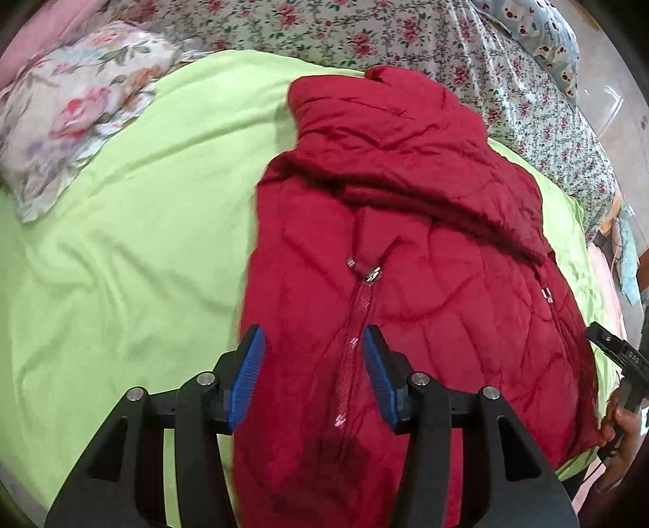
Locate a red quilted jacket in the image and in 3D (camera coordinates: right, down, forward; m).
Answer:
(405,252), at (0.080, -0.012, 0.206)

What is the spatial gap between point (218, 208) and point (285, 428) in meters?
0.188

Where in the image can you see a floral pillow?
(68, 118)

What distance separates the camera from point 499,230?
23.0 centimetres

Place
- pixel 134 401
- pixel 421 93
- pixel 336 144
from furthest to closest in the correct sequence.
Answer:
pixel 421 93 → pixel 336 144 → pixel 134 401

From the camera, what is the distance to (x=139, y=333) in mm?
150

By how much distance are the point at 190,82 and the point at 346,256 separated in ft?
1.200

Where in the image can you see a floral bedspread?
(365, 32)

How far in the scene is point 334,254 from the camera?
0.613 feet

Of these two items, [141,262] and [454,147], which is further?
[454,147]

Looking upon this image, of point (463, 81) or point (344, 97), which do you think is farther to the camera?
point (463, 81)

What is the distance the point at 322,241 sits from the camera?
7.39 inches

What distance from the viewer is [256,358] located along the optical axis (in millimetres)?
100

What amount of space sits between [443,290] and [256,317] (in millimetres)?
158

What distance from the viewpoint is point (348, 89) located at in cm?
22.1

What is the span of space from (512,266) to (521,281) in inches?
0.96

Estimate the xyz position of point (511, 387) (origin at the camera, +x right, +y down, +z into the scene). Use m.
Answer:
(0.204, 0.125, 0.173)

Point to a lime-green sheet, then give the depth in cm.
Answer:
[134,252], 17.4 cm

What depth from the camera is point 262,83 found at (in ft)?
0.980

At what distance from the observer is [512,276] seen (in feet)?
0.795

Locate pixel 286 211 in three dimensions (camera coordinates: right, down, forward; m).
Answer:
(-0.021, -0.043, 0.196)
